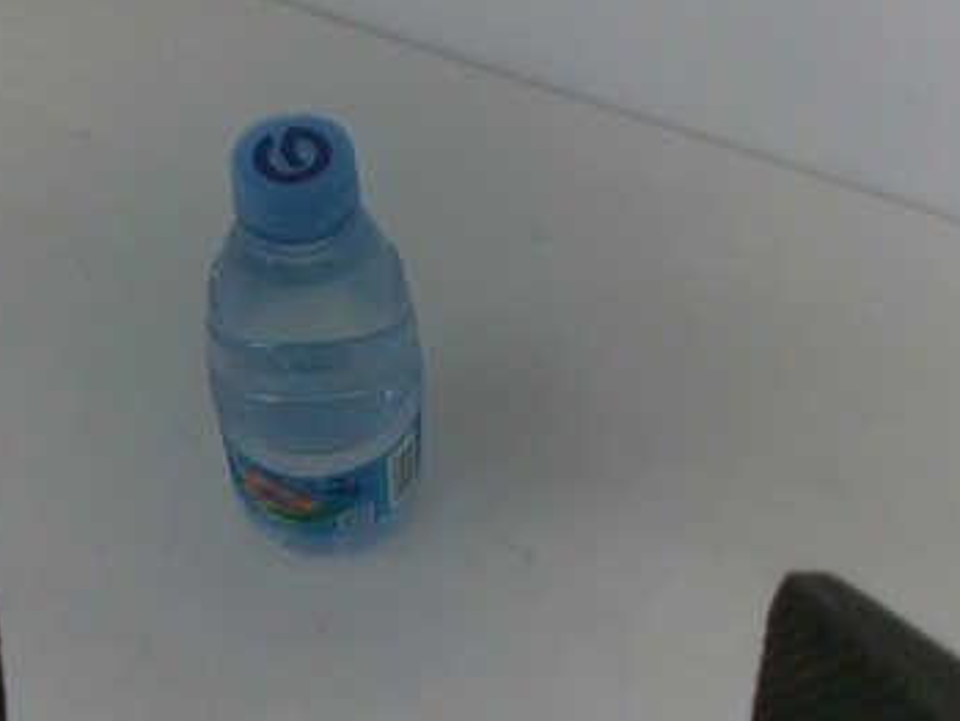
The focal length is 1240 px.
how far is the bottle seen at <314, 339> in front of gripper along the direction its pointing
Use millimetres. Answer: 205 mm
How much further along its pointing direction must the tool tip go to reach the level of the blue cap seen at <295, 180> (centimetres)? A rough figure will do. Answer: 18 cm
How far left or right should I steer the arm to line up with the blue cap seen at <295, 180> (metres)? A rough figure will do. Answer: Left by 0.01 m
